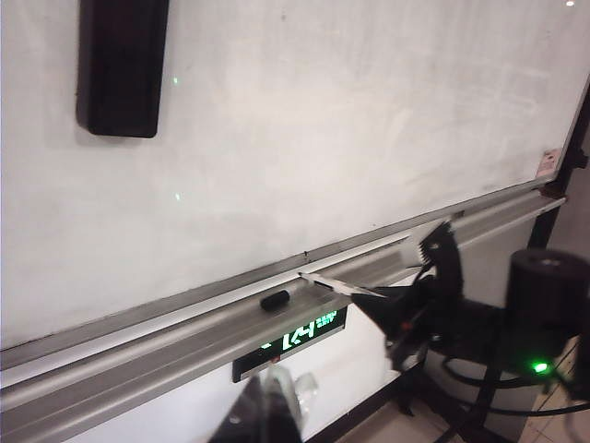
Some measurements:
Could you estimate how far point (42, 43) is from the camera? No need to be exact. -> ~0.27 m
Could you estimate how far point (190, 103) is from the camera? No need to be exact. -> ~0.35 m
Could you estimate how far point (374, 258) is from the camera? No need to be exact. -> ~0.61 m
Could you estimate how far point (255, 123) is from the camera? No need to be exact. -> ~0.40 m
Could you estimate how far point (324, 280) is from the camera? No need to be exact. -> ~0.52 m
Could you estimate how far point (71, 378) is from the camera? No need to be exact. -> ~0.36 m
